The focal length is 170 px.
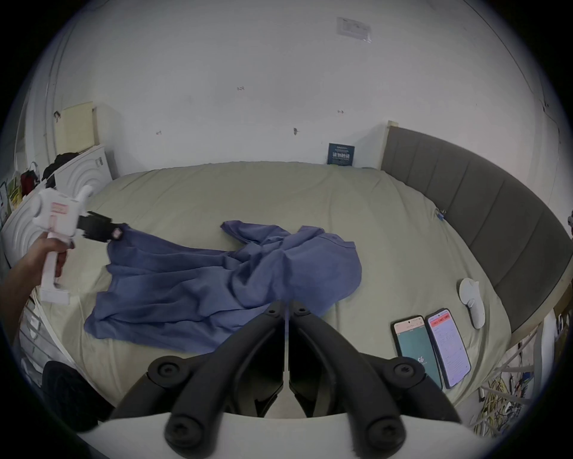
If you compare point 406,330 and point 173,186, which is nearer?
point 406,330

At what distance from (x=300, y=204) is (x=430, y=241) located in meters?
0.420

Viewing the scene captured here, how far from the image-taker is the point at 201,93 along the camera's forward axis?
750 mm

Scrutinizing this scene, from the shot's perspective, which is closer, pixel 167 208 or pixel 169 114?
pixel 167 208

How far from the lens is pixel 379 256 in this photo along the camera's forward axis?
0.353 m

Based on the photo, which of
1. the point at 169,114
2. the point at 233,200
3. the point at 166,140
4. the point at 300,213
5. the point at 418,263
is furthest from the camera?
the point at 166,140

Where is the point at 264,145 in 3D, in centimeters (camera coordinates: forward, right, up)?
(98.3, -13.8, 53.2)

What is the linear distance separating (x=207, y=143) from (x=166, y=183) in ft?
1.424

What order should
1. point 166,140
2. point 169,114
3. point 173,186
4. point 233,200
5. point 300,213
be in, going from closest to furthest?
point 300,213 < point 233,200 < point 173,186 < point 169,114 < point 166,140

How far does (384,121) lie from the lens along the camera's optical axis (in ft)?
2.772

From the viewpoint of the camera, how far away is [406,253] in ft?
1.168

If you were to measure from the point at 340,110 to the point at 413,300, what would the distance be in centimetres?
105.6

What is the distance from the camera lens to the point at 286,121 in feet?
2.942

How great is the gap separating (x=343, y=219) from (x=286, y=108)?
0.816 m

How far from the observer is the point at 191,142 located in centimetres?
94.0

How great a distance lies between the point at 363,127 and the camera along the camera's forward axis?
2.935 ft

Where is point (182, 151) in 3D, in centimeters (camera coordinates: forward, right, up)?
(96.9, -73.5, 55.0)

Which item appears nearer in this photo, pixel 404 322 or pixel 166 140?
pixel 404 322

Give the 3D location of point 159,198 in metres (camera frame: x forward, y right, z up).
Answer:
(0.556, -0.514, 0.127)

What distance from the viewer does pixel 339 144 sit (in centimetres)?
97.6

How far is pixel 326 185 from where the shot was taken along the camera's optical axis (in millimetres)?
648

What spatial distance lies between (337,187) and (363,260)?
1.211 ft

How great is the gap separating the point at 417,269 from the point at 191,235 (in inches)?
22.23
